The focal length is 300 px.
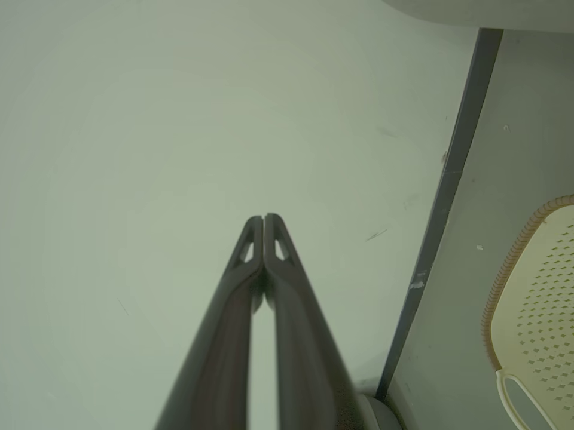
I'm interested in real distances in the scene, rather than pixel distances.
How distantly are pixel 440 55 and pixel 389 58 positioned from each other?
0.291 feet

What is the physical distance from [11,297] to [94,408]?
1.871 feet

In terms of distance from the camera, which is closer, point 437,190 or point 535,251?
point 535,251

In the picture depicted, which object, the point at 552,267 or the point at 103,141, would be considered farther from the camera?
the point at 103,141

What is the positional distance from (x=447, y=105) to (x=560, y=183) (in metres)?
0.213

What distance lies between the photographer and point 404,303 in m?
0.909

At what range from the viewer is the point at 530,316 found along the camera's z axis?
1.447ft

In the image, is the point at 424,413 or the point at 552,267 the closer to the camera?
the point at 552,267

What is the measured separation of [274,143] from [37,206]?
1.498 feet

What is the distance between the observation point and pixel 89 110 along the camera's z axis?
43.1 cm

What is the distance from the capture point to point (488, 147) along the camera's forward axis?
58.3 cm

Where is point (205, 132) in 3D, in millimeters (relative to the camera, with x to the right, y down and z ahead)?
(-140, -141, 497)

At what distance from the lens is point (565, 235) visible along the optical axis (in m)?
0.362

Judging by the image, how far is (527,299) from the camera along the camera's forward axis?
42.4cm

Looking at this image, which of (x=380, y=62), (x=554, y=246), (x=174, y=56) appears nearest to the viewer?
(x=554, y=246)

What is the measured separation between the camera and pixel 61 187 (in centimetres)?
48.7

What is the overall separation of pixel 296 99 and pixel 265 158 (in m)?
0.117

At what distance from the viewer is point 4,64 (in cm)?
36.3

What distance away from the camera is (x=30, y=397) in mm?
811

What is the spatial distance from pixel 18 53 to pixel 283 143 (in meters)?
0.423

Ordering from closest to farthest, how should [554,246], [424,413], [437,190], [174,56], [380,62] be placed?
[554,246] < [174,56] < [380,62] < [437,190] < [424,413]

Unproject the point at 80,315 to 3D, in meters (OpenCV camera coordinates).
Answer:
(-0.506, 0.249, 0.667)

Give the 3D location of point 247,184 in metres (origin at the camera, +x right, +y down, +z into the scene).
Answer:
(-0.078, -0.058, 0.574)
